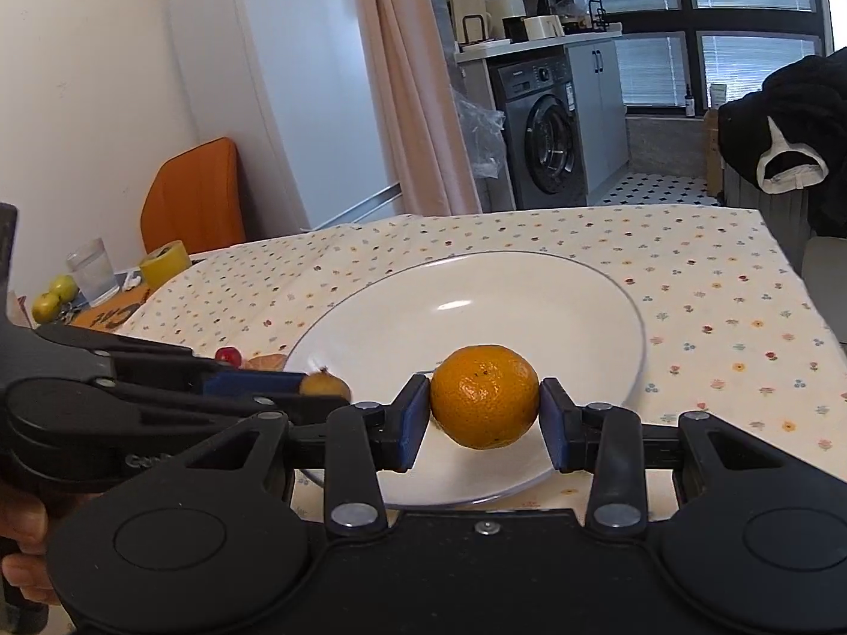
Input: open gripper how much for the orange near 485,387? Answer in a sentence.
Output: From the image, the width of the orange near 485,387 is estimated at 3.3 centimeters.
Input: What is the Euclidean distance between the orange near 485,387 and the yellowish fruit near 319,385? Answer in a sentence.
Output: From the orange near 485,387 to the yellowish fruit near 319,385 it is 9.9 centimeters.
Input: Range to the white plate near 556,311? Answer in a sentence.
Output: The z-distance from the camera to the white plate near 556,311 is 28.2 centimeters.
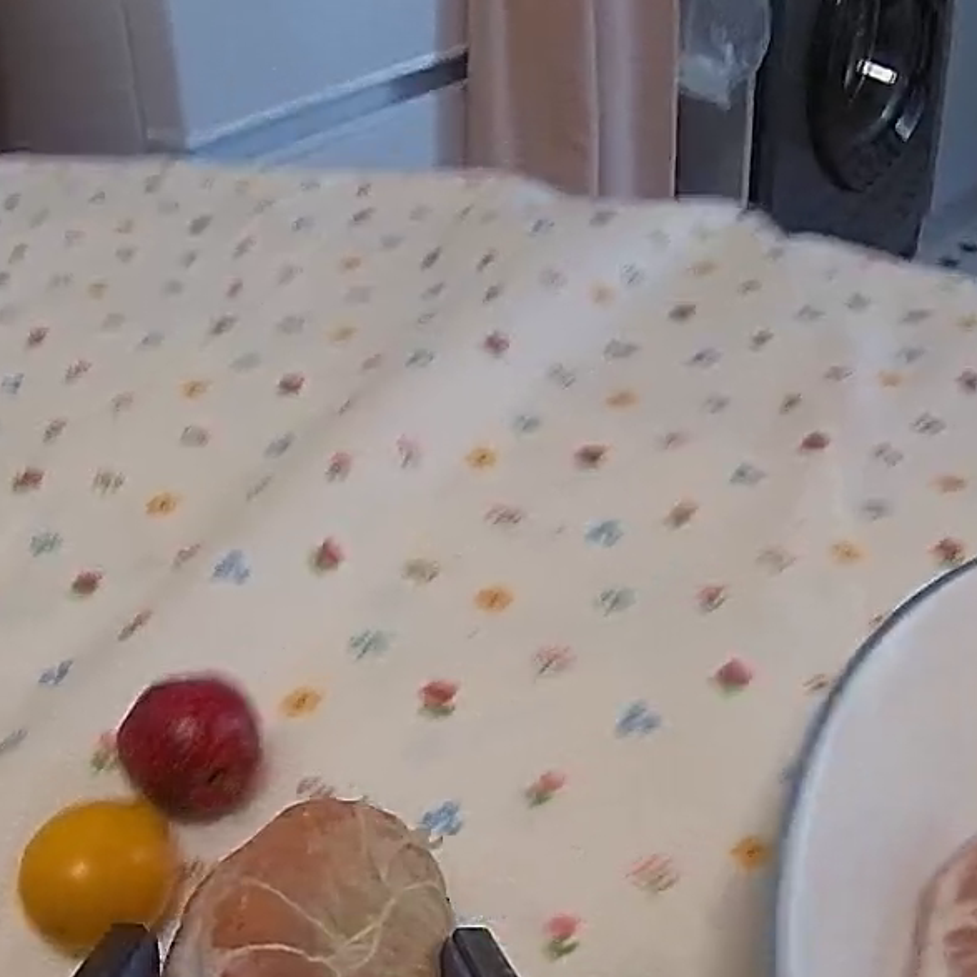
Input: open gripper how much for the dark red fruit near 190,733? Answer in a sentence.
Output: From the image, the width of the dark red fruit near 190,733 is estimated at 2.5 centimeters.
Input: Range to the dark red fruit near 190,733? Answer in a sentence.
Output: The z-distance from the camera to the dark red fruit near 190,733 is 21.0 centimeters.
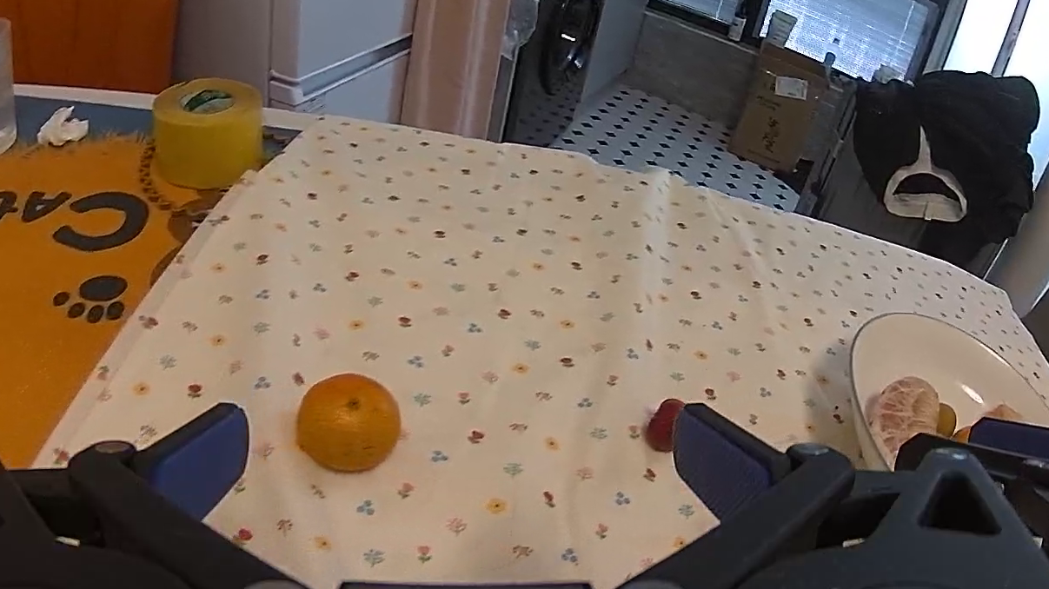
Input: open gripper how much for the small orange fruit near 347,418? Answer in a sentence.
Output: From the image, the width of the small orange fruit near 347,418 is estimated at 4.2 centimeters.
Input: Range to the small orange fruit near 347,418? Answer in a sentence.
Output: The z-distance from the camera to the small orange fruit near 347,418 is 25.1 centimeters.
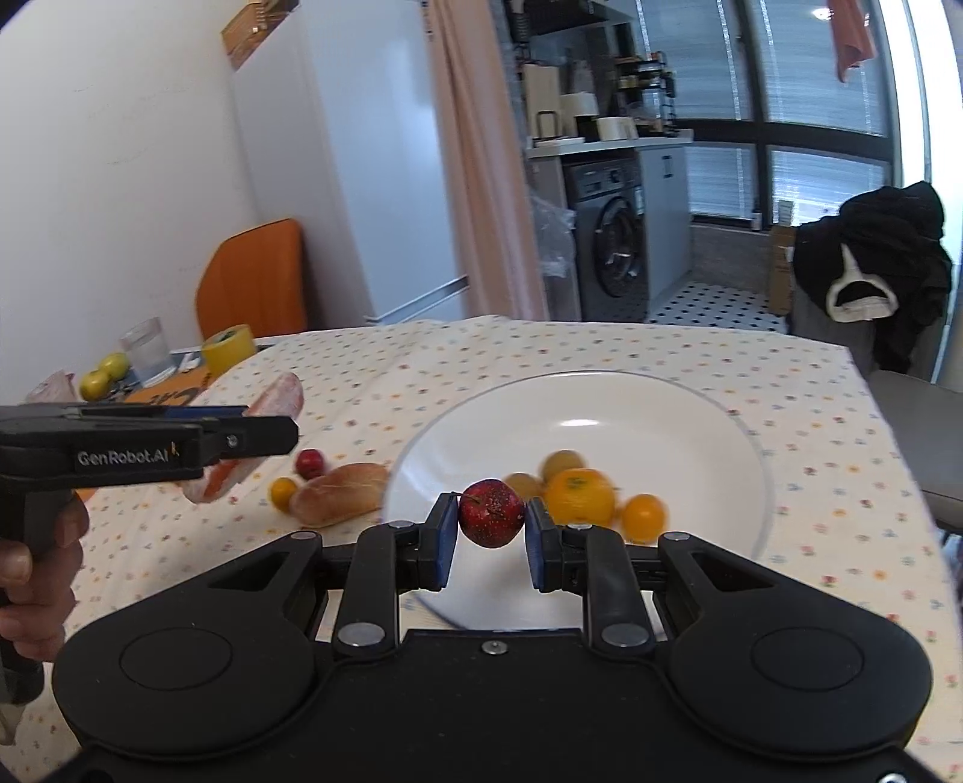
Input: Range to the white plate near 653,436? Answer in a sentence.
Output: The z-distance from the camera to the white plate near 653,436 is 27.5 centimeters.
